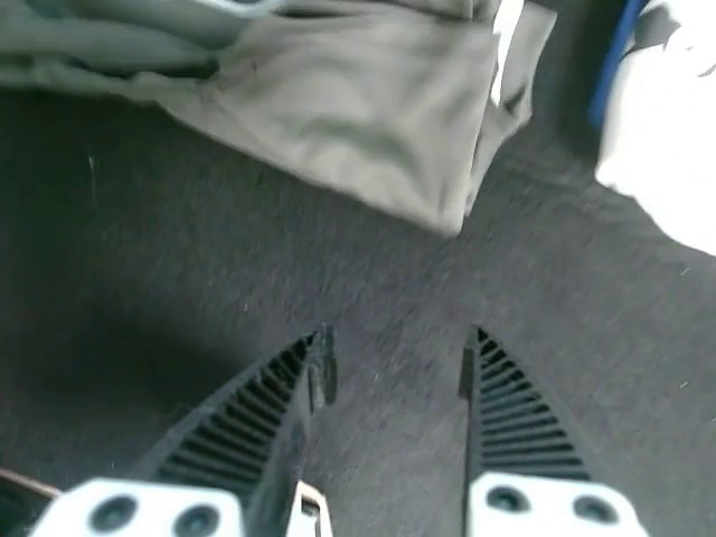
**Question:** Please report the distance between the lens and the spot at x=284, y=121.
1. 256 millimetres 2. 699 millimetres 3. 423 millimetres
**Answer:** 1

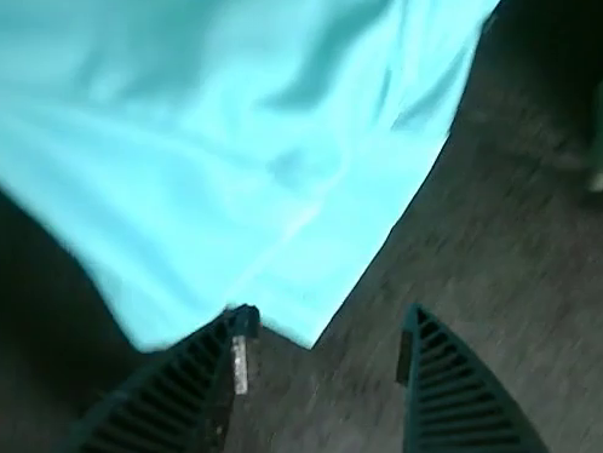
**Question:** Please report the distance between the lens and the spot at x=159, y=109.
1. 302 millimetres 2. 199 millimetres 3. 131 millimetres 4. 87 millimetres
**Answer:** 2

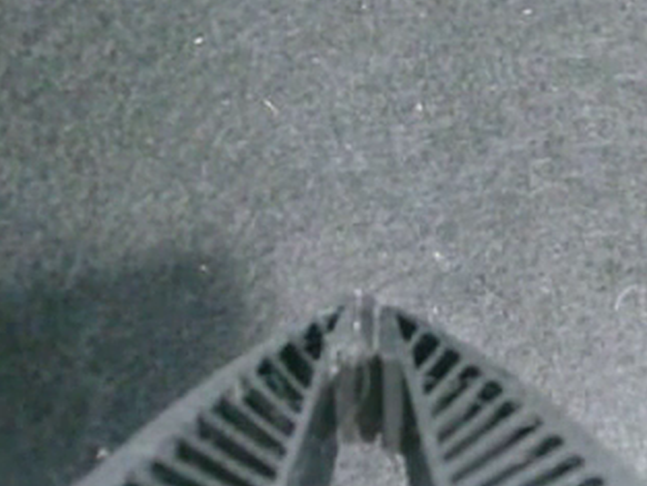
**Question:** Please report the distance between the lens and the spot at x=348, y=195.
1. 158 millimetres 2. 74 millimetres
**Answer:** 1

